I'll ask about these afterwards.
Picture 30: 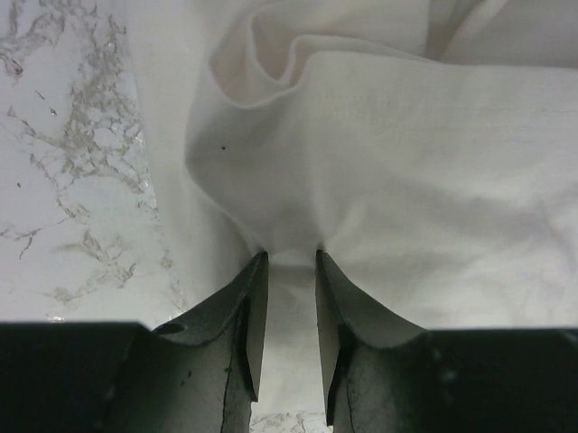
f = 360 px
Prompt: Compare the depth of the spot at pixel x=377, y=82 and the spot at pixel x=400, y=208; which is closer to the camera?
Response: The spot at pixel x=377, y=82 is nearer.

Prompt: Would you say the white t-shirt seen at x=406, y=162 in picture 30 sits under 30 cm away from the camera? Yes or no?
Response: Yes

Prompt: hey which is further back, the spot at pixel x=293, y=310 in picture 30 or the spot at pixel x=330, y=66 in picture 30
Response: The spot at pixel x=293, y=310 in picture 30 sits farther back.

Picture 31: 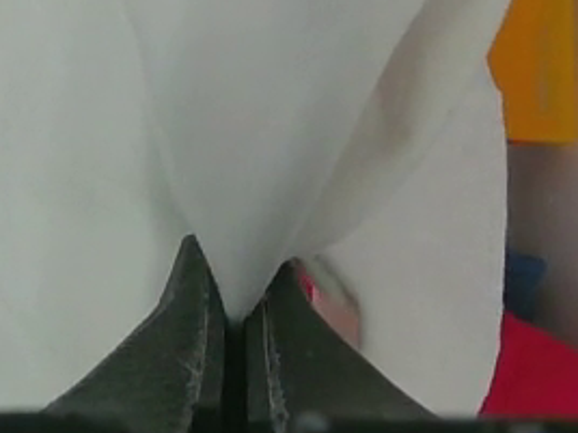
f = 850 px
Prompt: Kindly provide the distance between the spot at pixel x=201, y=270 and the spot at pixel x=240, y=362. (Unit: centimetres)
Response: My estimate is 3.1 cm.

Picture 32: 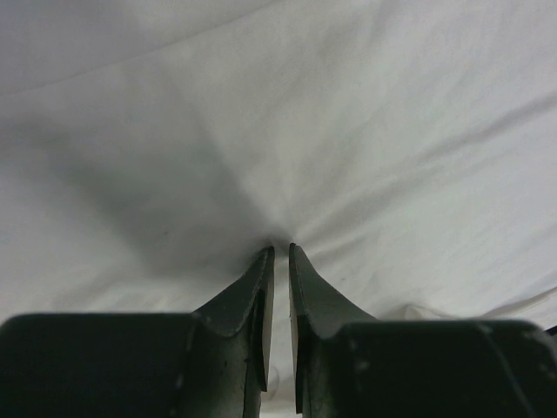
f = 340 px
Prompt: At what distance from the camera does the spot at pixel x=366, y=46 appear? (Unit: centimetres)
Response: About 10.4 cm from the camera.

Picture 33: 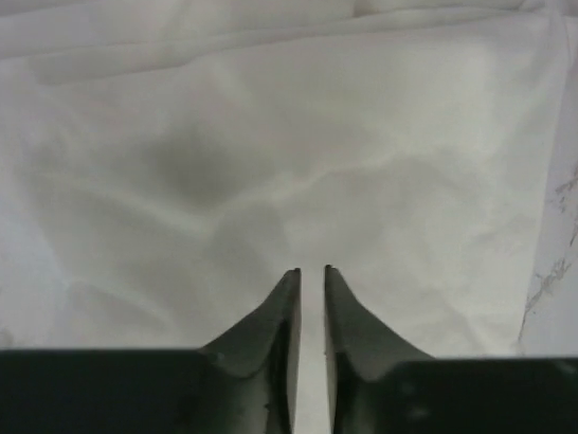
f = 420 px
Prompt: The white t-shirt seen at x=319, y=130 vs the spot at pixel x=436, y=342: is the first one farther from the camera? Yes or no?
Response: No

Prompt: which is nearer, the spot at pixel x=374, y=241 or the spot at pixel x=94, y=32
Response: The spot at pixel x=94, y=32 is in front.

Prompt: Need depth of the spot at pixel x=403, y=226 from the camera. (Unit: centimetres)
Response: I'd estimate 21.8 cm.

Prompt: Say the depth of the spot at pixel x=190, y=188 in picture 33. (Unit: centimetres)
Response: Around 18.7 cm.

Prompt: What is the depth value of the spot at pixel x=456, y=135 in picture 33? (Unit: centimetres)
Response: Maybe 21.6 cm.

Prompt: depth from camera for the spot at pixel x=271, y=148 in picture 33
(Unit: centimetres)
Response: Roughly 19.3 cm from the viewpoint.

